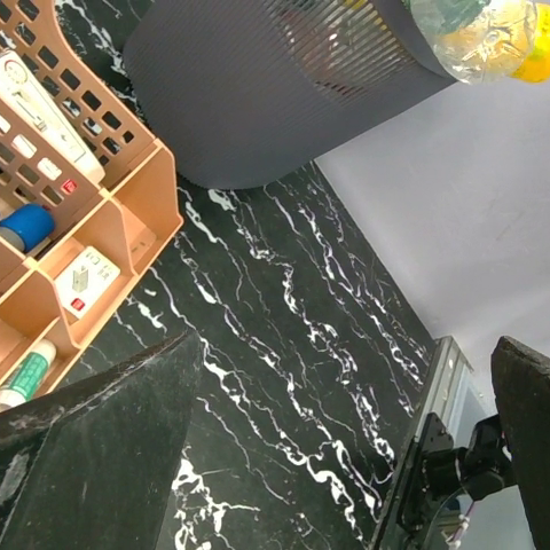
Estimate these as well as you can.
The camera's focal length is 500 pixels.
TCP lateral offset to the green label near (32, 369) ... 8 in left
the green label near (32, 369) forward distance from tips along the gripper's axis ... 3 in
